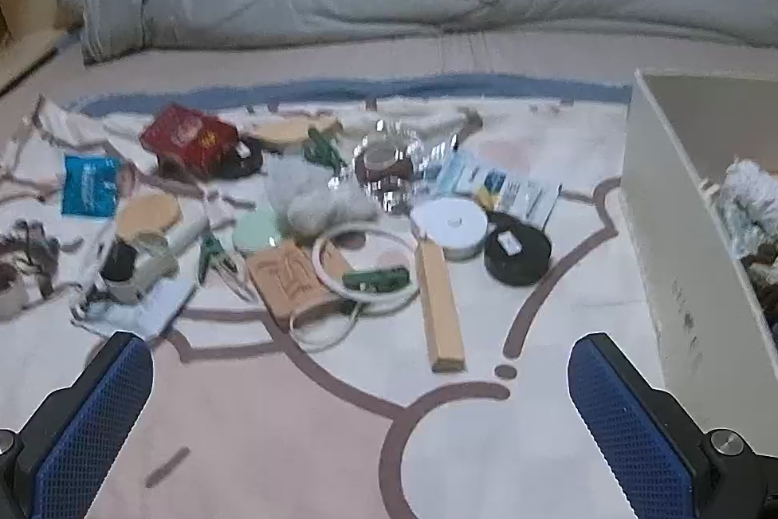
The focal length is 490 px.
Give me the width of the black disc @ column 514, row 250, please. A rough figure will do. 5 centimetres.
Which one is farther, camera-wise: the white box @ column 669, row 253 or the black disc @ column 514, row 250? The black disc.
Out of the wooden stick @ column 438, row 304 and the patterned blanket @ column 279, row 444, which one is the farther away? The wooden stick.
